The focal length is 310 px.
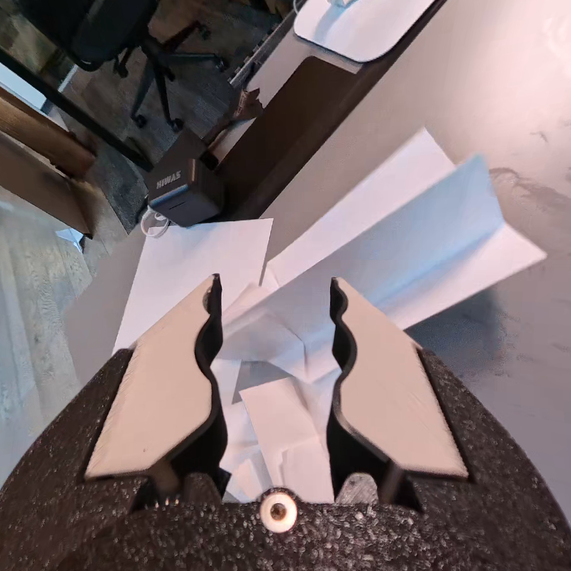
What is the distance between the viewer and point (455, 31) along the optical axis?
0.320 m

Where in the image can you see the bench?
[509,103]

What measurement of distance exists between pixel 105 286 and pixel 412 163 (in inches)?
17.40

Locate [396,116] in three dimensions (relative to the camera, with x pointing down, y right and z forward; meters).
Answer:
(-0.159, 0.106, 0.321)

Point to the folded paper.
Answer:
(381,239)

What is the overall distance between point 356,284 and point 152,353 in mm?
171

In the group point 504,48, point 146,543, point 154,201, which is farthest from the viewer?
point 154,201

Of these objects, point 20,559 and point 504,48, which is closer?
point 20,559

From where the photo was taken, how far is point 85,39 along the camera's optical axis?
1.574 m

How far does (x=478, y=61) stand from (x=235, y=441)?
1.345 ft

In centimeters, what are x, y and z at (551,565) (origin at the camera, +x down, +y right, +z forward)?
(4.5, 4.2, 4.6)

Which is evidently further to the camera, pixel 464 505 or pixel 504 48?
pixel 504 48

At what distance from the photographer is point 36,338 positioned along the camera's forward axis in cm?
186.4

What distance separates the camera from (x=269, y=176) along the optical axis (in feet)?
1.239

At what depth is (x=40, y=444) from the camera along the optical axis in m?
0.062

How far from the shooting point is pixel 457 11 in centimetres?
32.6

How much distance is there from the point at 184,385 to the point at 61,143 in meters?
2.530

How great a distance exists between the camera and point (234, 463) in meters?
0.279

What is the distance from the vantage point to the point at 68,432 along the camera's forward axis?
65 millimetres
